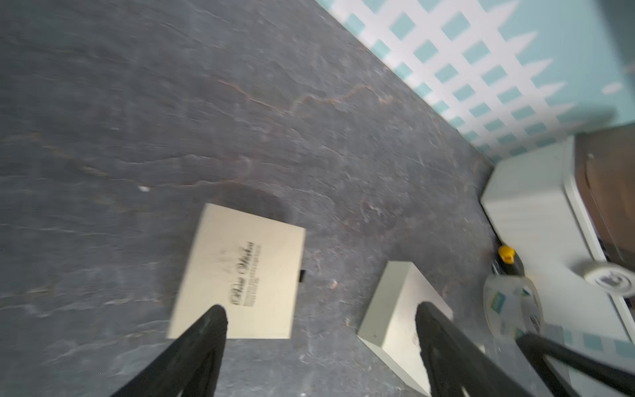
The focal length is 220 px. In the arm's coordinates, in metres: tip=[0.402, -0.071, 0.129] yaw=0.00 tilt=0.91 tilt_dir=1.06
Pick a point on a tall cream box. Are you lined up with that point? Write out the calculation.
Tall cream box: pixel (245, 254)
Where the gripper would land if it went straight down: (260, 296)
Gap right in the image ~ -0.013 m
Gap up in the image ~ 0.027 m
Image right, in the arm's axes = (cos(yaw), sin(yaw)) = (cos(0.00), sin(0.00)) = (1.000, 0.000)
Image up, in the arm's axes = (-sin(yaw), cos(yaw)) = (0.000, 1.000)
Move = gap right * image right + gap up * image up = -0.013 * (1.000, 0.000) + 0.027 * (0.000, 1.000) = (-0.013, 0.027) m
New position = tip + move = (0.402, -0.071) + (-0.013, 0.027) = (0.389, -0.044) m
Length of the move = sqrt((-0.013)**2 + 0.027**2) = 0.030 m
Lined up (within 0.02 m)? 0.030 >= 0.02, so no
